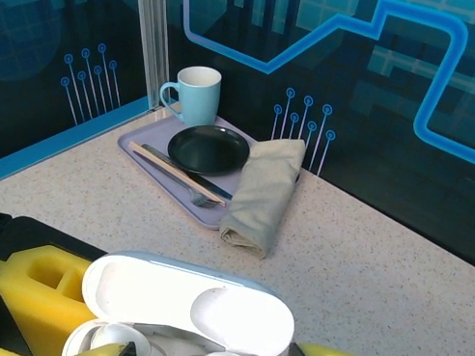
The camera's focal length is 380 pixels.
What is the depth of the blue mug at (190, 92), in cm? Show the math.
Real size ≈ 11.3 cm
Opposite edges: (190, 67), (190, 126)
Size in pixels = 126 − 67 = 59 px
Distance = focal length × real size / size in pixels = 380 × 11.3 / 59 = 72.8 cm
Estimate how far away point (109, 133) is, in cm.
76.3
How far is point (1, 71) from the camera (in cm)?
63.8
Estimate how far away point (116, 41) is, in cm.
76.1
